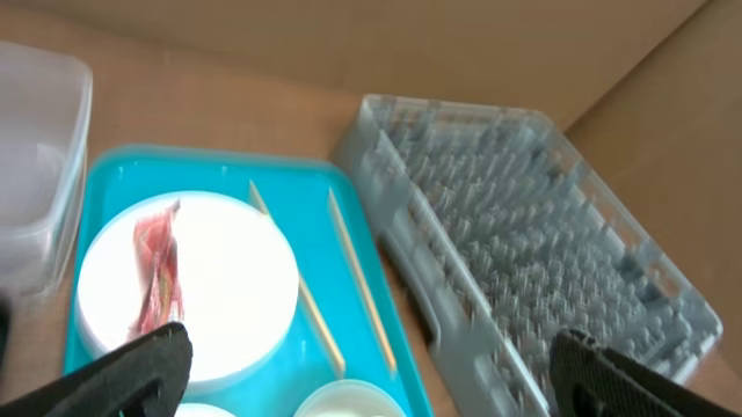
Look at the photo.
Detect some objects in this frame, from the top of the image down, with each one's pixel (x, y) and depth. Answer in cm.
clear plastic container: [45, 96], 34.1 cm
blue tray: [295, 191], 49.0 cm
wooden chopstick: [341, 226], 48.5 cm
gray plastic dish rack: [502, 236], 61.0 cm
white plate: [239, 275], 38.6 cm
wooden chopstick: [339, 361], 37.9 cm

